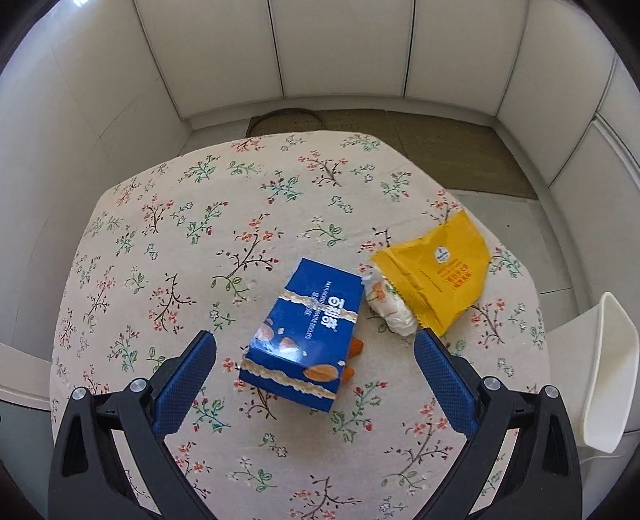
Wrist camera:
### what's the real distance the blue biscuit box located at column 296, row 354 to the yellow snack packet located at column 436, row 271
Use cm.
Best guess: 12.7 centimetres.

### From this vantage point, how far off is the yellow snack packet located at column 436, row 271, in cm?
Maybe 18.2 centimetres.

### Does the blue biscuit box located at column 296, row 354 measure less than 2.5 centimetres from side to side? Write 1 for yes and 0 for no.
0

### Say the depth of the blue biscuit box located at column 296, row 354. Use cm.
Close to 13.2 centimetres.

